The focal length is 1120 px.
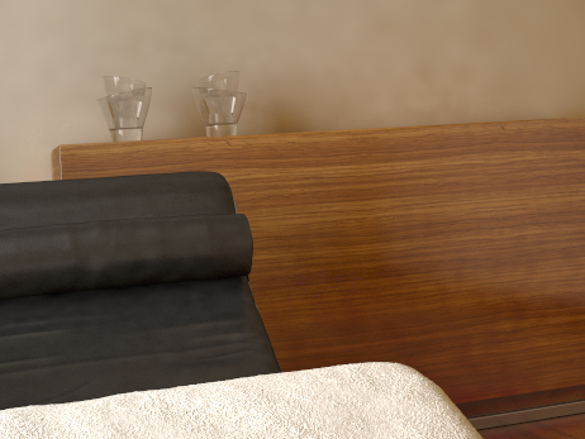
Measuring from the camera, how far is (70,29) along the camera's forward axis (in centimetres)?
342

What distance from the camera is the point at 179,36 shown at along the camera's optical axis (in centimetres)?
350

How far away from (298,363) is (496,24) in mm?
1409

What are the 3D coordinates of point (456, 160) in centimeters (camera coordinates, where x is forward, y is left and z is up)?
(327, -48, 17)

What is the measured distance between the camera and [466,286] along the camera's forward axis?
3.29 m

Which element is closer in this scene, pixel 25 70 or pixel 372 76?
pixel 25 70

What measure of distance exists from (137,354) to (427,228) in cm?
128

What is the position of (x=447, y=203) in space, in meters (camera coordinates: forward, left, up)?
(3.27, -0.45, 0.05)

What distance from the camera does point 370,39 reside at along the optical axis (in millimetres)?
3664

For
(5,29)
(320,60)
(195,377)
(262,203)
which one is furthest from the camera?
(320,60)

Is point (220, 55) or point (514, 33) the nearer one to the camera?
point (220, 55)

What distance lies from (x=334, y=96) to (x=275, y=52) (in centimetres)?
24

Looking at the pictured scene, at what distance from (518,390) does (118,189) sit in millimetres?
1466

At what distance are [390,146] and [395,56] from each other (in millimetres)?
577

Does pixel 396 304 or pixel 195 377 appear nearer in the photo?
pixel 195 377

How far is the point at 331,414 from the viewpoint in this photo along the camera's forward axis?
134cm

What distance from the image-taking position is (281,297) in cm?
315

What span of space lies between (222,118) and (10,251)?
1.10 metres

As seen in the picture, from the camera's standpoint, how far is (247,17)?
11.7ft

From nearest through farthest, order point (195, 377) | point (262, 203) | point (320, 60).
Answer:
point (195, 377)
point (262, 203)
point (320, 60)

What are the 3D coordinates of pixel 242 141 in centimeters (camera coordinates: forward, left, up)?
(311, 14, 22)

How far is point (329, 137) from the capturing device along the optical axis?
10.4 ft

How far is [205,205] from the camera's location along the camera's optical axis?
2483 mm
